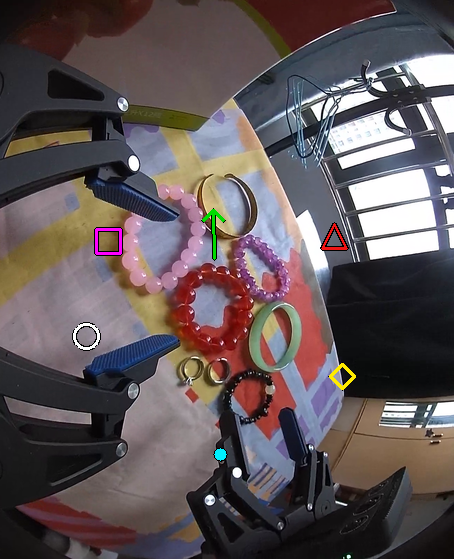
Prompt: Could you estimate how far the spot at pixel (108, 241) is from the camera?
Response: 128 mm

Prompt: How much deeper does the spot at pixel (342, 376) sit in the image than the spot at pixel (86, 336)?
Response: 432 mm

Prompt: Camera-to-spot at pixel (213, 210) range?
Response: 181 mm

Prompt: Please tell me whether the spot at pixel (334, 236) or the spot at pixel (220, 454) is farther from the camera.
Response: the spot at pixel (334, 236)

